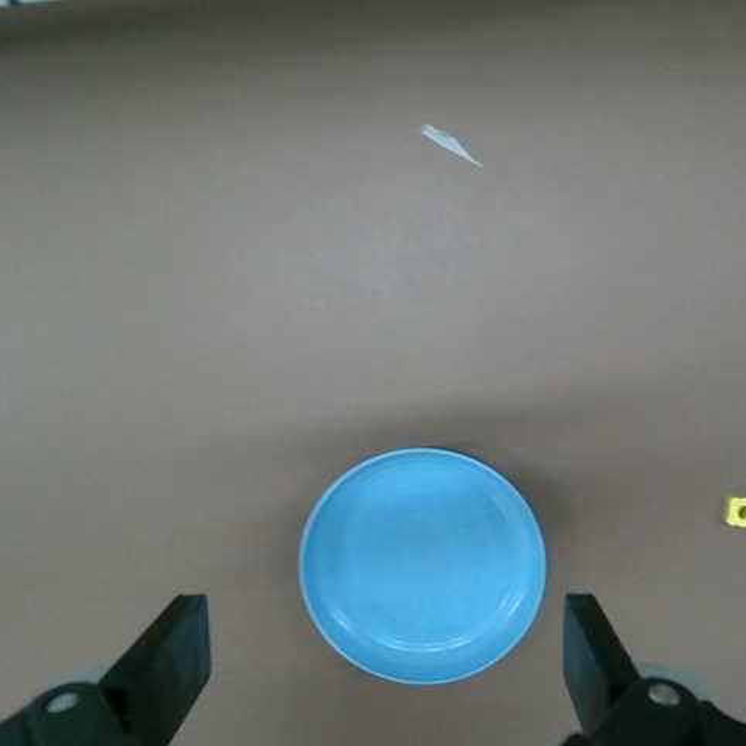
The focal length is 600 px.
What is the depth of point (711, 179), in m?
0.477
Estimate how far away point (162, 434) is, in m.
0.497
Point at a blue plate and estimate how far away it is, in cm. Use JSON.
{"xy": [423, 552], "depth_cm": 50.1}
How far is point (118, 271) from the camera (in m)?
0.484
